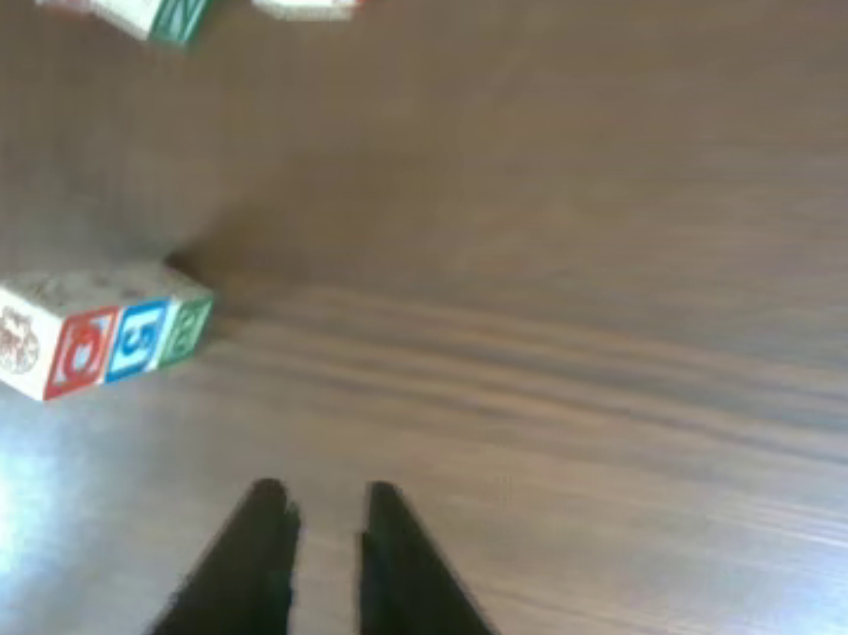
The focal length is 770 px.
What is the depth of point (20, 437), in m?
0.359
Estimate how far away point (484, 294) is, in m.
0.281
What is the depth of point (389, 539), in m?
0.076
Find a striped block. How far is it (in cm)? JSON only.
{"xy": [81, 330], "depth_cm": 24.7}
